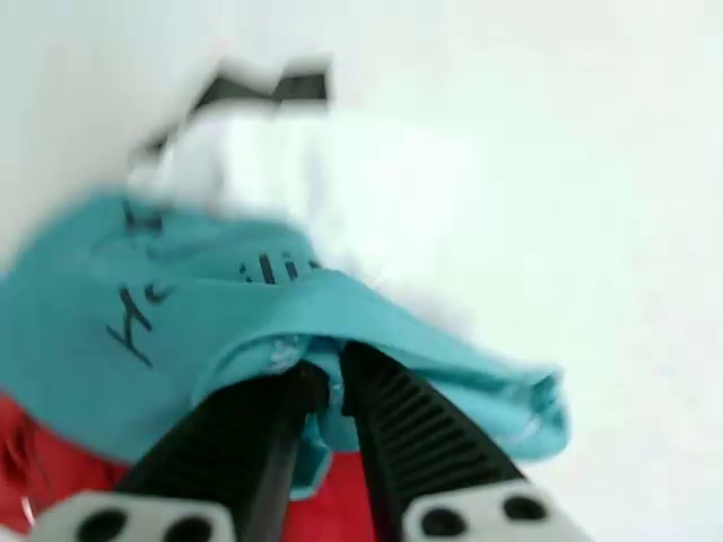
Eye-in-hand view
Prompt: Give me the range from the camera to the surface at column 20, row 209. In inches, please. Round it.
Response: Around 14in.

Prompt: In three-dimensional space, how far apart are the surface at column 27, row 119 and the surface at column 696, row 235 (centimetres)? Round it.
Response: About 42cm, straight-line.

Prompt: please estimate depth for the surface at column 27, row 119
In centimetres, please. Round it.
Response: The depth is 35cm.

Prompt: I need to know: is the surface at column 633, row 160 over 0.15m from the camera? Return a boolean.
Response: true

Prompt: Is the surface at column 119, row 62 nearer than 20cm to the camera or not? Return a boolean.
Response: false

